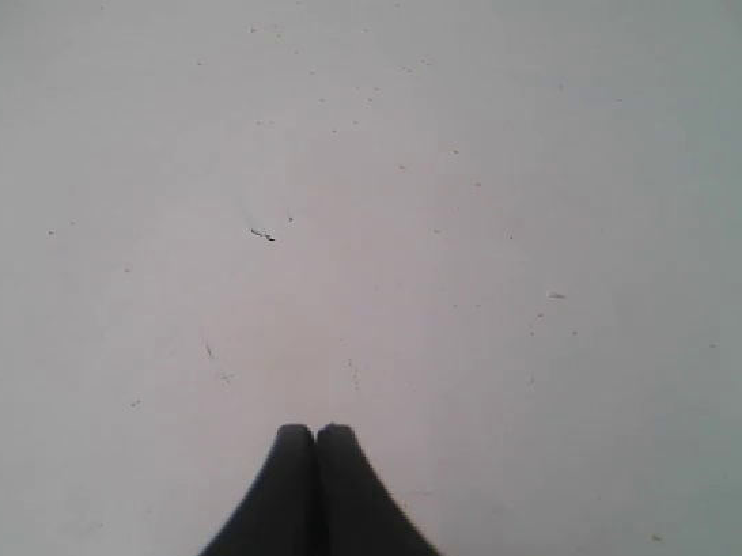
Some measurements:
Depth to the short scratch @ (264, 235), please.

approximately 318 mm

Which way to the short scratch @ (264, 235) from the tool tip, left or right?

left

